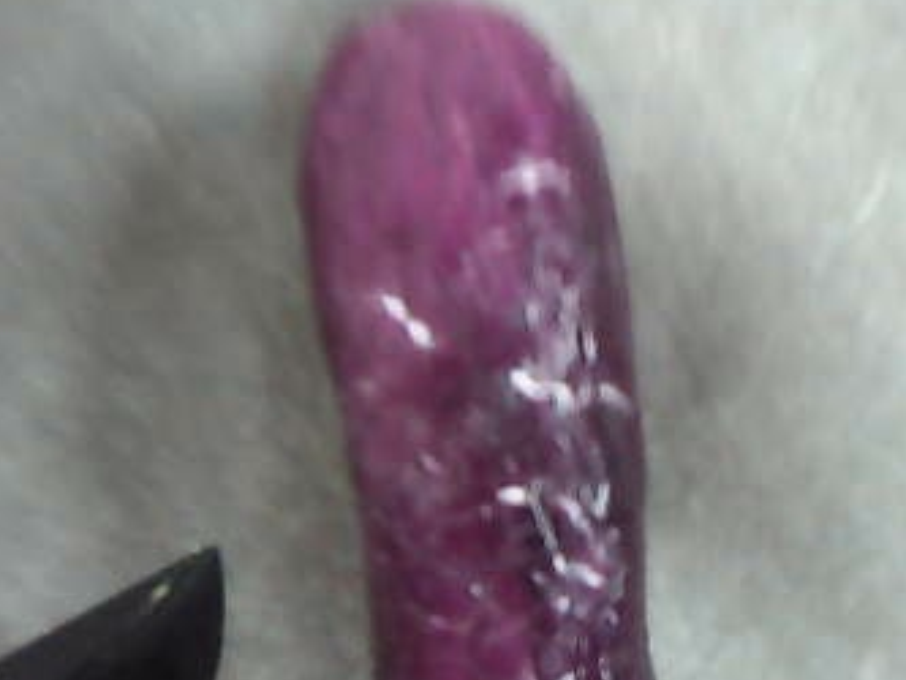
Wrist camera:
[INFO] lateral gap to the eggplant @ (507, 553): Left by 0.4 inches.
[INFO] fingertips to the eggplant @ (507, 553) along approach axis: 0.3 inches.
